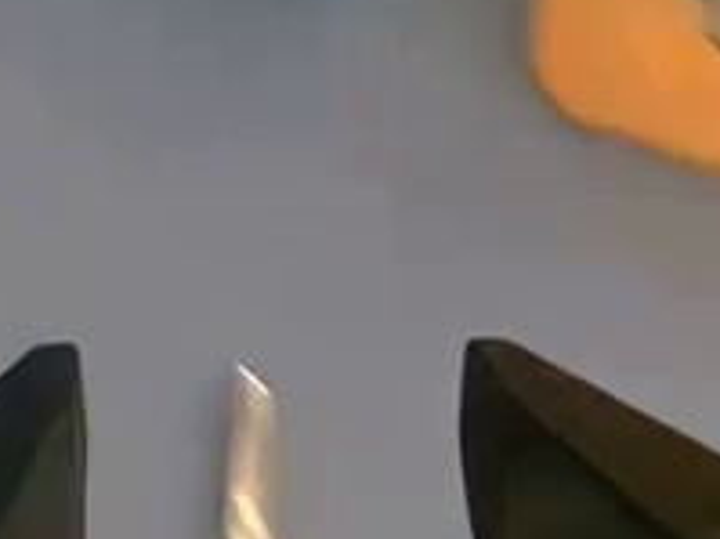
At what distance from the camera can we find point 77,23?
0.977ft

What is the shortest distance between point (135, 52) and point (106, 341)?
0.078 metres

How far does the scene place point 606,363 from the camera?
37.5 cm

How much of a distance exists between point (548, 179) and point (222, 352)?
12.8cm

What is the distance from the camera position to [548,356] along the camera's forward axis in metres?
0.364

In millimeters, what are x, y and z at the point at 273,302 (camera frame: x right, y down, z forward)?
(-24, 9, 315)

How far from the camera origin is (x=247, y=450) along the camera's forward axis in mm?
300

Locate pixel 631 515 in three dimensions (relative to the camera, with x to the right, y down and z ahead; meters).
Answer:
(0.016, 0.015, 0.078)

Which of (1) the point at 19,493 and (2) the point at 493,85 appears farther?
(2) the point at 493,85

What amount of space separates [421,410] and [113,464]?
0.092m

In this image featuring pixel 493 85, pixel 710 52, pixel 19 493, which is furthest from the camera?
pixel 493 85

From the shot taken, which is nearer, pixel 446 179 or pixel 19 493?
pixel 19 493

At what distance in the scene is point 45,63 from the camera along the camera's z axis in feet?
0.954

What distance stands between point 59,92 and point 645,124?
0.614 ft

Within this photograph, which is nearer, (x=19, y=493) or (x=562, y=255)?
(x=19, y=493)

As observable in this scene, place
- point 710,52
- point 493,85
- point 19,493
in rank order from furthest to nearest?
point 493,85
point 710,52
point 19,493

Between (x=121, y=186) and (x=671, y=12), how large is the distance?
155mm

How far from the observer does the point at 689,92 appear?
357 mm

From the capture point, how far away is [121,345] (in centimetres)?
28.8

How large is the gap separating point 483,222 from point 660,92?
6.3 cm

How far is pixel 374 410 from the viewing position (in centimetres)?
32.6

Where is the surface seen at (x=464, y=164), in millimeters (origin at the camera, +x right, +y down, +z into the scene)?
(29, -31, 361)

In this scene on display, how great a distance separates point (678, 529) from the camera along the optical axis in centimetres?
7.5
